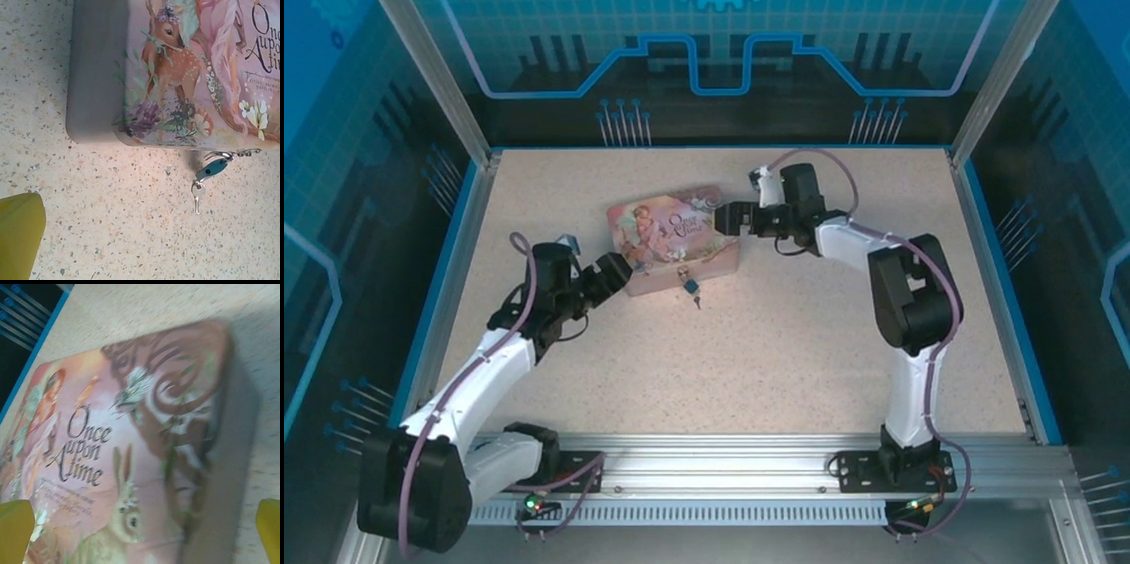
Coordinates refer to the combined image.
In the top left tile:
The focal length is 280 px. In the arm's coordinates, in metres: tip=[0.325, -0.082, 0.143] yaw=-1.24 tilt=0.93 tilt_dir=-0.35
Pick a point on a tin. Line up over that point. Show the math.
Tin: pixel (217, 39)
Where the gripper would land: (38, 183)
Offset right in the picture: about 0.087 m
Offset up in the picture: about 0.100 m
Picture right, in the arm's axes = (cos(yaw), sin(yaw)) = (cos(-1.24), sin(-1.24)) = (0.325, -0.946)
Picture up, in the arm's axes = (-sin(yaw), cos(yaw)) = (0.946, 0.325)
Move = offset right * picture right + offset up * picture up = 0.087 * (0.325, -0.946) + 0.100 * (0.946, 0.325) = (0.123, -0.050) m
Goal = tip + move = (0.325, -0.082) + (0.123, -0.050) = (0.448, -0.132) m
Distance to move = sqrt(0.123^2 + (-0.050)^2) = 0.133 m
Lined up to begin with (within 0.02 m)? 0.133 >= 0.02, so no
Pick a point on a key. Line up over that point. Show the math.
Key: pixel (196, 198)
Where the gripper would land: (38, 183)
Offset right in the picture: about 0.154 m
Offset up in the picture: about -0.021 m
Picture right, in the arm's axes = (cos(yaw), sin(yaw)) = (cos(-1.24), sin(-1.24)) = (0.325, -0.946)
Picture up, in the arm's axes = (-sin(yaw), cos(yaw)) = (0.946, 0.325)
Move = offset right * picture right + offset up * picture up = 0.154 * (0.325, -0.946) + (-0.021) * (0.946, 0.325) = (0.030, -0.153) m
Goal = tip + move = (0.325, -0.082) + (0.030, -0.153) = (0.355, -0.235) m
Distance to move = sqrt(0.030^2 + (-0.153)^2) = 0.156 m
Lined up to begin with (within 0.02 m)? 0.156 >= 0.02, so no
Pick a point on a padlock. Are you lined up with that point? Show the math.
Padlock: pixel (211, 167)
Where the gripper would land: (38, 183)
Offset right in the picture: about 0.147 m
Offset up in the picture: about 0.011 m
Picture right, in the arm's axes = (cos(yaw), sin(yaw)) = (cos(-1.24), sin(-1.24)) = (0.325, -0.946)
Picture up, in the arm's axes = (-sin(yaw), cos(yaw)) = (0.946, 0.325)
Move = offset right * picture right + offset up * picture up = 0.147 * (0.325, -0.946) + 0.011 * (0.946, 0.325) = (0.058, -0.135) m
Goal = tip + move = (0.325, -0.082) + (0.058, -0.135) = (0.383, -0.217) m
Distance to move = sqrt(0.058^2 + (-0.135)^2) = 0.147 m
Lined up (within 0.02 m)? 0.147 >= 0.02, so no
